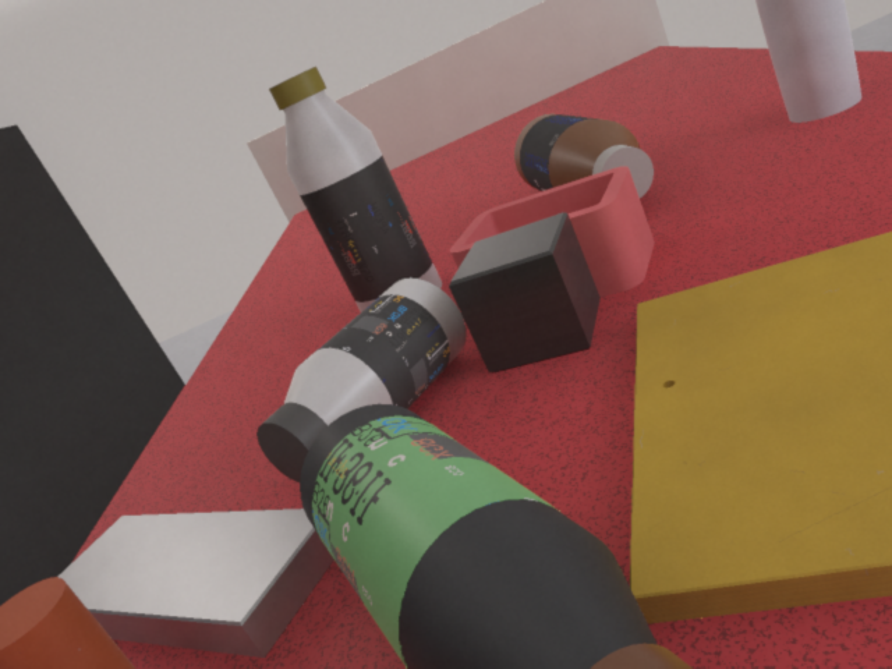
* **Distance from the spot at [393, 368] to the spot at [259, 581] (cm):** 10.2
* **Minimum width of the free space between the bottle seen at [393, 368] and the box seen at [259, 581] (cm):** 2.1
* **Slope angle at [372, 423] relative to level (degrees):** 13
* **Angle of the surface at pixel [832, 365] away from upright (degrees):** 90
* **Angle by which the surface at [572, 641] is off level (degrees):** 22
